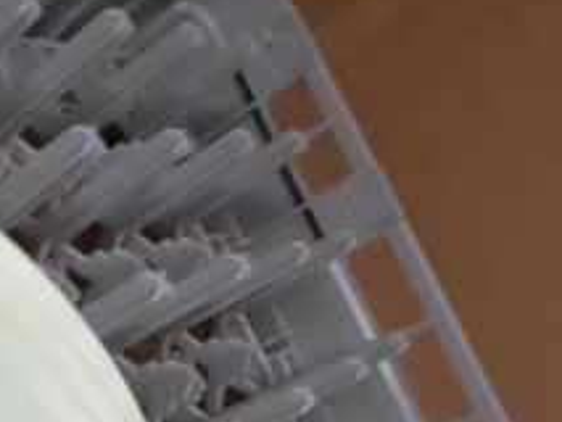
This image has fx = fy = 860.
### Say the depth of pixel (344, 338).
46.0 cm

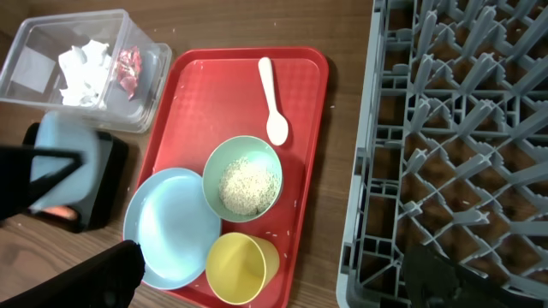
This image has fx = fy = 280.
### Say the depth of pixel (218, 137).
46.1 cm

